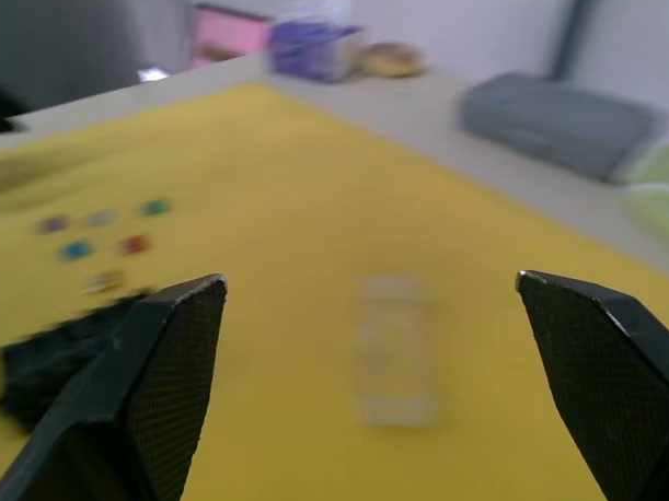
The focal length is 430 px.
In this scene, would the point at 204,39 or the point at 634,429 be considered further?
the point at 204,39

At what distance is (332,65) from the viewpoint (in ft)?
2.20

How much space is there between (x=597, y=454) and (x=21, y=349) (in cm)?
25.7

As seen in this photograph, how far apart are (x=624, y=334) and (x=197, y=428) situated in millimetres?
78

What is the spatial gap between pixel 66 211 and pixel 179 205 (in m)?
0.10

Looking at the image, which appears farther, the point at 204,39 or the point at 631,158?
the point at 204,39

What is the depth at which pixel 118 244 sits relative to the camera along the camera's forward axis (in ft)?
1.09

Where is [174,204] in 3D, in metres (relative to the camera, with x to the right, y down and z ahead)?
(-0.143, -0.041, 0.376)

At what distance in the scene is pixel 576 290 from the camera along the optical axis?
0.08 meters

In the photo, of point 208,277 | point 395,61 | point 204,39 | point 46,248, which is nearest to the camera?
point 208,277

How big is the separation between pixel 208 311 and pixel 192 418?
0.02m

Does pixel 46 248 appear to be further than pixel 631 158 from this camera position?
No

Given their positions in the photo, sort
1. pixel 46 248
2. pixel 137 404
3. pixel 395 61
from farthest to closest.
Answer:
pixel 395 61 → pixel 46 248 → pixel 137 404

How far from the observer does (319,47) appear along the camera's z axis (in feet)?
2.17

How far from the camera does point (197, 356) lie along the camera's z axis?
0.08m

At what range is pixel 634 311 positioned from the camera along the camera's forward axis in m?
0.07

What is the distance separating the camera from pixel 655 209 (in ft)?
1.34

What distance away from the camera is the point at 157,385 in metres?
0.06

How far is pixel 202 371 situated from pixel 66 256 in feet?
0.97

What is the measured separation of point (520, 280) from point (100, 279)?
0.29 metres

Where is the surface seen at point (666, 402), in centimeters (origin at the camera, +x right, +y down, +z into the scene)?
(4.6, 2.1, 5.8)

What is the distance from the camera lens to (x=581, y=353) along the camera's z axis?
3.07 inches

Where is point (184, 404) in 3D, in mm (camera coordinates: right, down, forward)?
(-27, 27, 75)
